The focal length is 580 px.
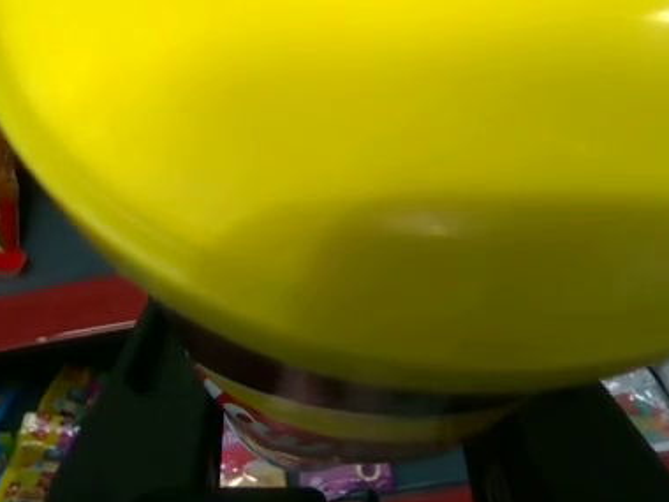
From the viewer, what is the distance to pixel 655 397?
679 millimetres

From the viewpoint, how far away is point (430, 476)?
2.181 feet

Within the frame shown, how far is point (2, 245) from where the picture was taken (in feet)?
1.36

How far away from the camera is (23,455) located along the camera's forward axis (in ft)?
2.44

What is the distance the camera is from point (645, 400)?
0.68 meters
